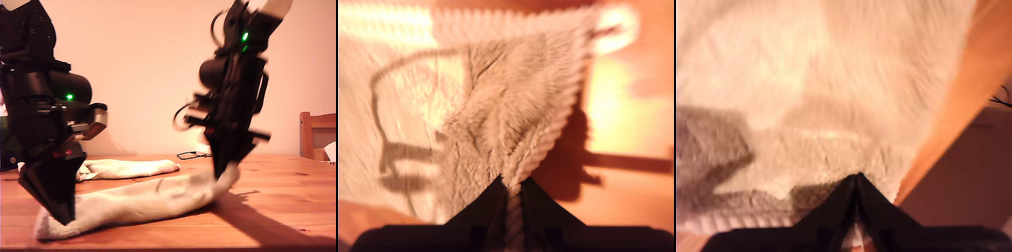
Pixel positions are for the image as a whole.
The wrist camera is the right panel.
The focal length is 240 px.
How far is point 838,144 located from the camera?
114 mm

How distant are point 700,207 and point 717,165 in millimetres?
20

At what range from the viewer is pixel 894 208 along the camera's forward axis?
9.1 cm

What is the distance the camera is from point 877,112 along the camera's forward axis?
0.116m

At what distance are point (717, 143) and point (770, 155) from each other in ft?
0.074

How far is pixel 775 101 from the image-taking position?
0.105 meters

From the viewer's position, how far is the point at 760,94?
0.103 m

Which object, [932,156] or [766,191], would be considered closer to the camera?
[766,191]

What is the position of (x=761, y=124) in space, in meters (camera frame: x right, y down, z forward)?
(-0.039, -0.003, 0.107)

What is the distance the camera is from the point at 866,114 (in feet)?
0.375

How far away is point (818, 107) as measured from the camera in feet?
0.360

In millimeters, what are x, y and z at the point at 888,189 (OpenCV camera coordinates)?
(21, 32, 129)

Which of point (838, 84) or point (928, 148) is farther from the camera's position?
point (928, 148)

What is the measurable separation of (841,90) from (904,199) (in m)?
0.101

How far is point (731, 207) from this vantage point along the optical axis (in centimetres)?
10.9

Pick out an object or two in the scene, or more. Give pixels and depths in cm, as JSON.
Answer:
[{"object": "towel", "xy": [833, 79], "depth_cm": 10.8}]

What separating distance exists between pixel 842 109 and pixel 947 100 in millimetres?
75
